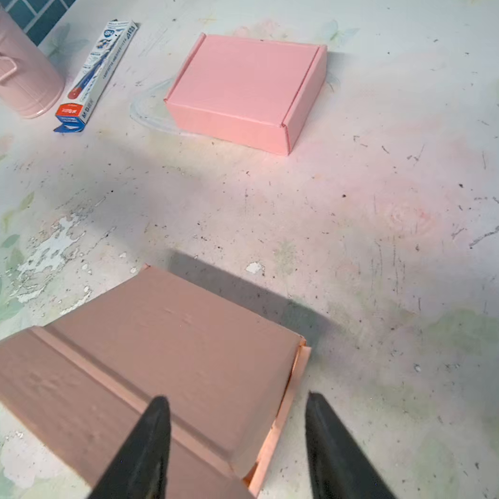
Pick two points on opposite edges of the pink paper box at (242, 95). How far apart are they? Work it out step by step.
Real span ≈ 11.1 cm
Opposite edges: (231, 141), (257, 39)
Span in pixels = sqrt((257 - 231)^2 + (141 - 39)^2) = 105 px
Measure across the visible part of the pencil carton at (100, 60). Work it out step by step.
Real span ≈ 19.8 cm
Opposite edges: (63, 132), (122, 20)
Span in pixels = sqrt((122 - 63)^2 + (132 - 20)^2) = 127 px
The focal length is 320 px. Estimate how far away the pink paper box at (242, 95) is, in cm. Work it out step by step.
Depth = focal length * real span / span in pixels = 320 * 11.1 / 105 = 33.8 cm
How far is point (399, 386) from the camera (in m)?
0.234
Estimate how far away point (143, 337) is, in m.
0.206
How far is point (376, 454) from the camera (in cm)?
22.2
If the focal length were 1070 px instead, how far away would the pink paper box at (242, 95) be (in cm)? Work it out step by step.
Depth = focal length * real span / span in pixels = 1070 * 11.1 / 105 = 113.1 cm
